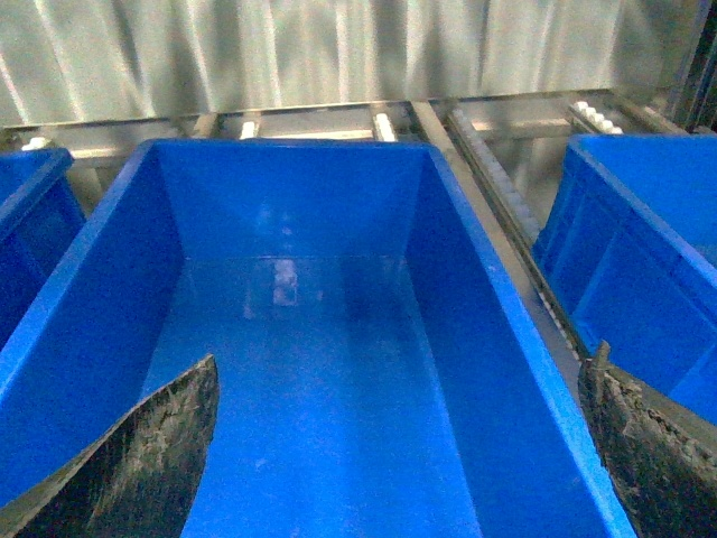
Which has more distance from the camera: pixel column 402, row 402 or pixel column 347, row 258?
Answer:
pixel column 347, row 258
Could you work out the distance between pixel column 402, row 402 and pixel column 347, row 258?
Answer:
approximately 254mm
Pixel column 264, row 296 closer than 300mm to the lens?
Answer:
no
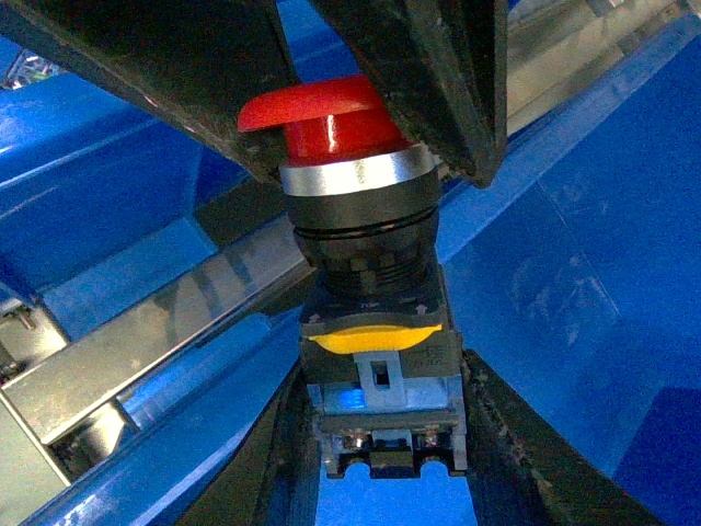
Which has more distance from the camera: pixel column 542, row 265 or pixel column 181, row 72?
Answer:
pixel column 542, row 265
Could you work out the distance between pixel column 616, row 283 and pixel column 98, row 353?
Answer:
approximately 464mm
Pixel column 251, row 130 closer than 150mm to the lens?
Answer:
yes
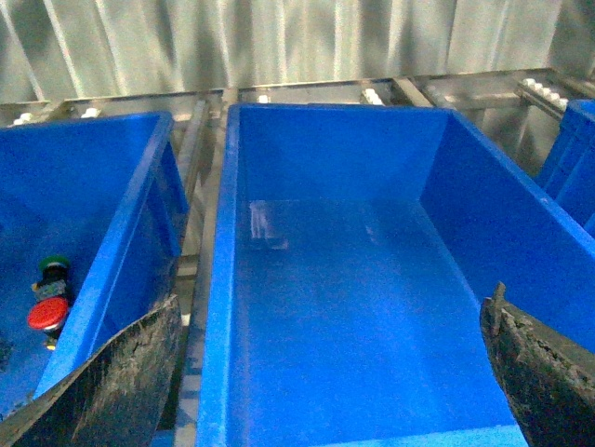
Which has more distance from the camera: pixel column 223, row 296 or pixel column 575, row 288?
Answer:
pixel column 575, row 288
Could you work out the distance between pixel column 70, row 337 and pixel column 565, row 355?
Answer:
approximately 279mm
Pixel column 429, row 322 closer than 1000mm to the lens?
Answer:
yes
